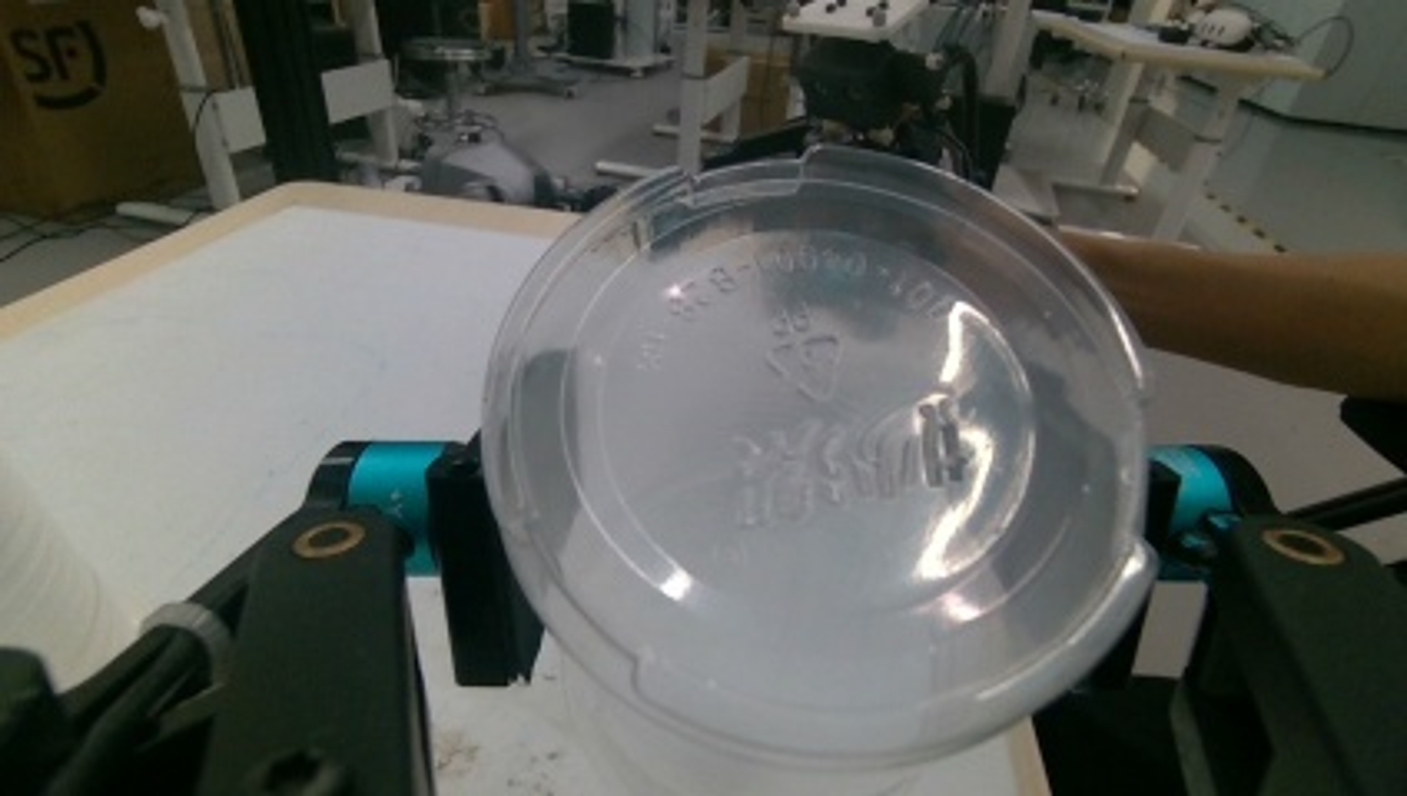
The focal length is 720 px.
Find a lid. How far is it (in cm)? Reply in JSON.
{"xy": [814, 412], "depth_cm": 8.7}
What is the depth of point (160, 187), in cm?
215.8
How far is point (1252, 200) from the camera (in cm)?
297.7
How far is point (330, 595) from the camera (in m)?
0.064
